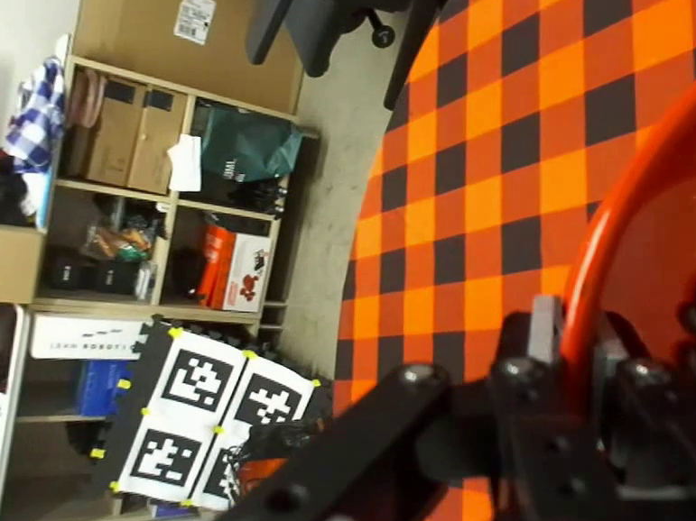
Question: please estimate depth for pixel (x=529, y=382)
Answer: 11.6 centimetres

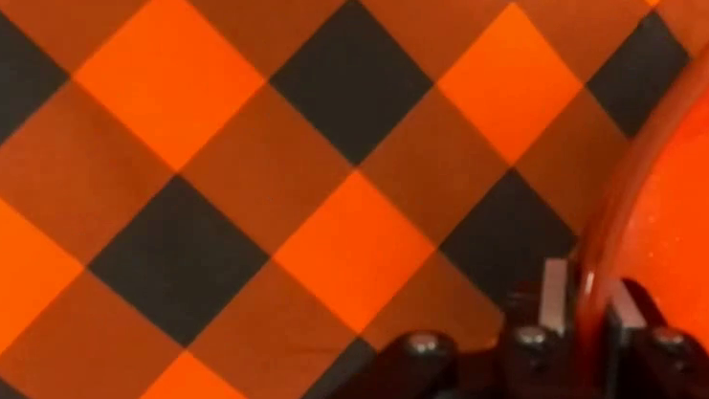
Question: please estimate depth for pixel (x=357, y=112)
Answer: 23.2 centimetres

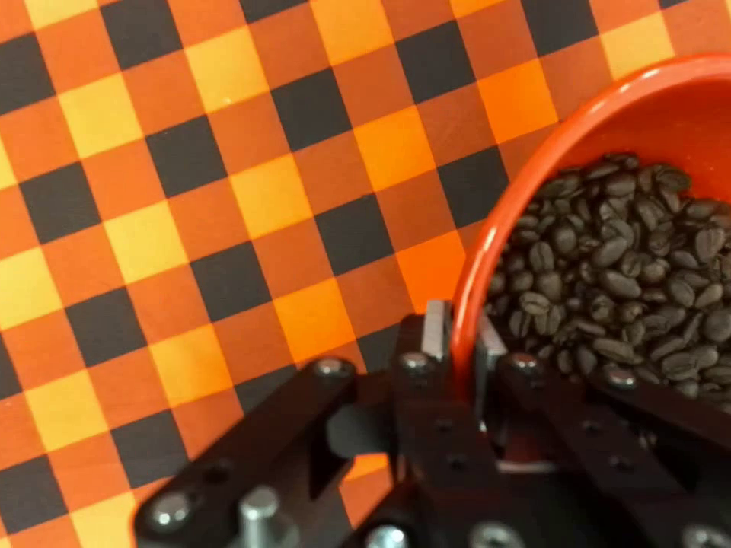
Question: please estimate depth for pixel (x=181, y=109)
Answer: 33.0 centimetres

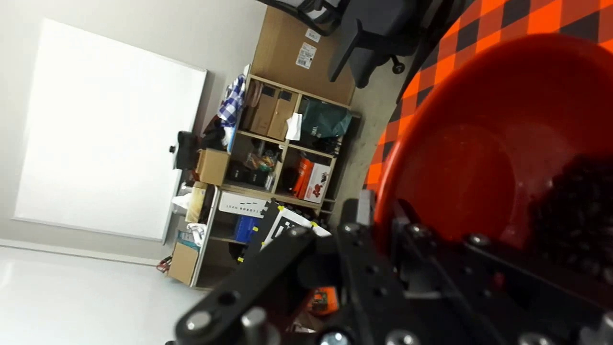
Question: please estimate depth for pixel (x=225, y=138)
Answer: 252.8 centimetres

